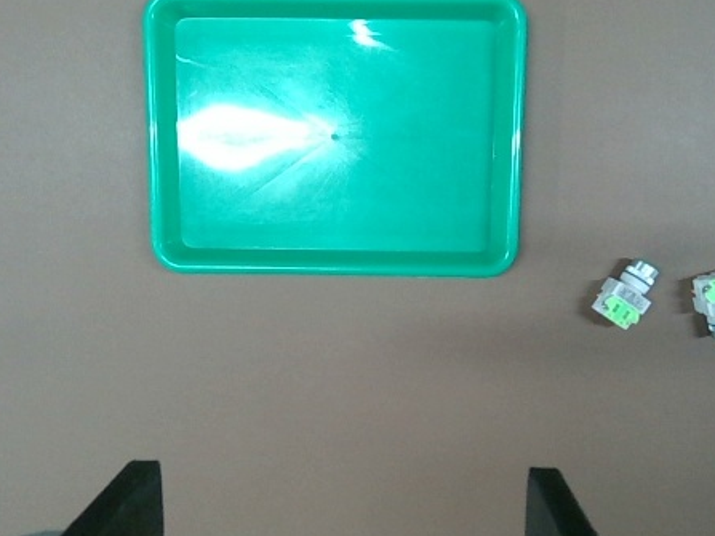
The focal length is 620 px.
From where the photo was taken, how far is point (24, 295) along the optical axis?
2.027 ft

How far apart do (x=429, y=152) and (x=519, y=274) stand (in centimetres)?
14.5

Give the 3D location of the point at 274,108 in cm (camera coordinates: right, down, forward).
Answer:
(-7.7, -14.9, 58.0)

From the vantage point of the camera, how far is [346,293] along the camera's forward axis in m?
0.602

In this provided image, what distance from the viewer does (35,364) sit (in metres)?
0.628

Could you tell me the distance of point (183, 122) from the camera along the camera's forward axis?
58.6 cm

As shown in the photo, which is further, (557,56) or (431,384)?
(431,384)

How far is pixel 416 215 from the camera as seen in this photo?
587mm

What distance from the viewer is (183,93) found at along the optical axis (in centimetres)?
58.3

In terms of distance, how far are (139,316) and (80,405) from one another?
113mm

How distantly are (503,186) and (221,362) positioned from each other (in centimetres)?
32.1

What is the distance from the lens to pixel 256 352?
0.615 meters

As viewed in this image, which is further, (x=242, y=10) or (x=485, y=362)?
(x=485, y=362)

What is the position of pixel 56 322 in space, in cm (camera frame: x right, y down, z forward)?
(-29.5, 5.4, 62.0)

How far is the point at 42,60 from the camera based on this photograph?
58.4 cm

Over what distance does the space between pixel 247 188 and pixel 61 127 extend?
18.3 cm

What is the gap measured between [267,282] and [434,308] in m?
0.163

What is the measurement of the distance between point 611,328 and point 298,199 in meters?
0.330

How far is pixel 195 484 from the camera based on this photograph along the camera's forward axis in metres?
0.639

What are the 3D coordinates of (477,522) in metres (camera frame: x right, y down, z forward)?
(0.124, 0.262, 0.631)
